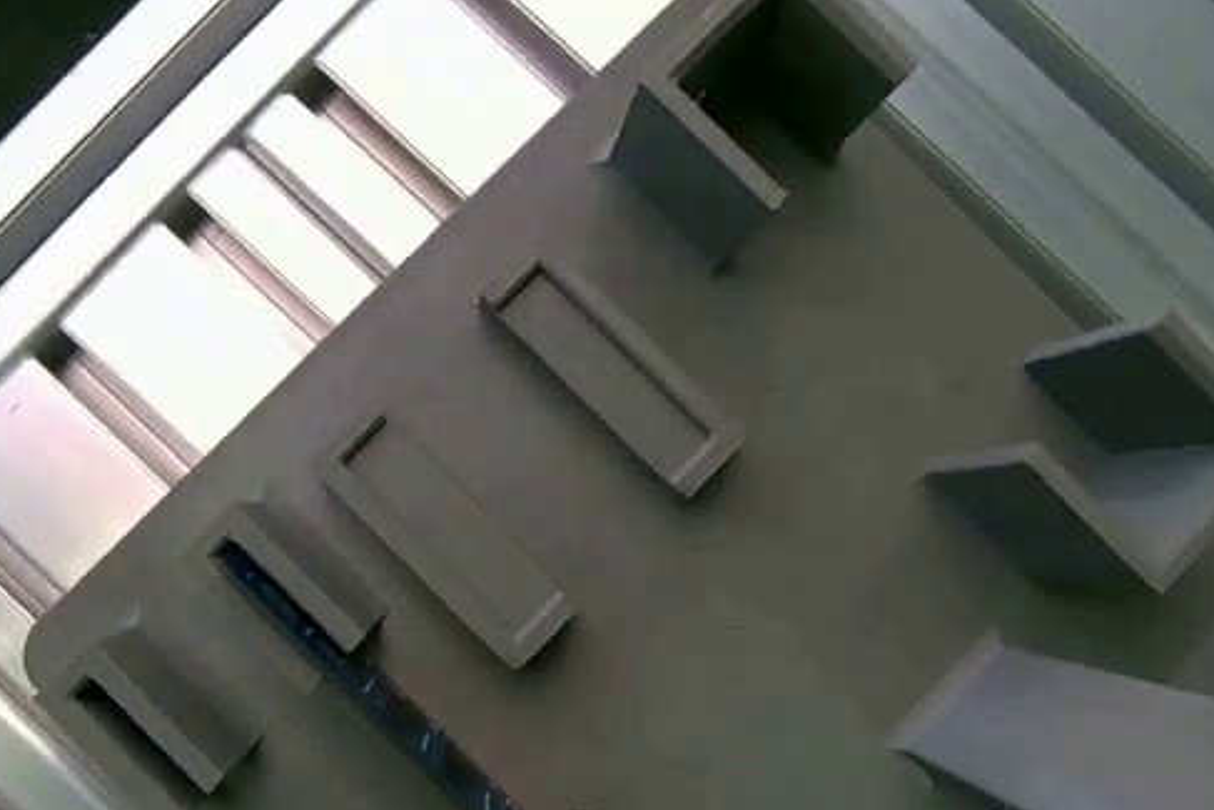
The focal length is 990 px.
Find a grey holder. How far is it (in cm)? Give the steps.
Position in the image: (1120, 537)
Opposite edges: (1014, 564), (1208, 353)
Size in pixels = √((1208 − 1014)² + (564 − 353)²) = 287 px
Real size ≈ 5.2 cm
Depth = focal length × real size ÷ size in pixels = 990 × 5.2 ÷ 287 = 17.9 cm
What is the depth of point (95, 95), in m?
0.21
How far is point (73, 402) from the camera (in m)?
0.21
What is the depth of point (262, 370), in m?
0.21
